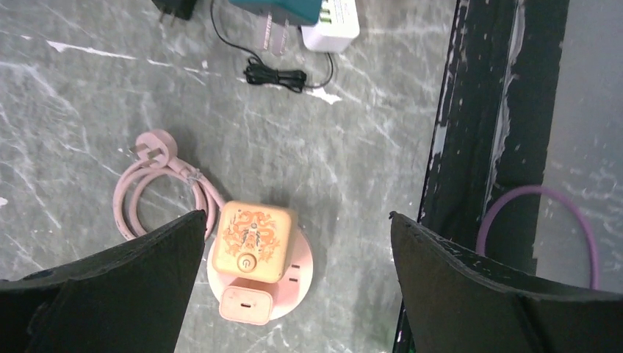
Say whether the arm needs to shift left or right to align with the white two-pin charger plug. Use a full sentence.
In the photo, the white two-pin charger plug is found to the right of the gripper.
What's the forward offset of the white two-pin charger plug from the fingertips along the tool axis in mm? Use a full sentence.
Ignoring sideways offset, the white two-pin charger plug is ahead of the fingertips along the approach axis by 217 mm.
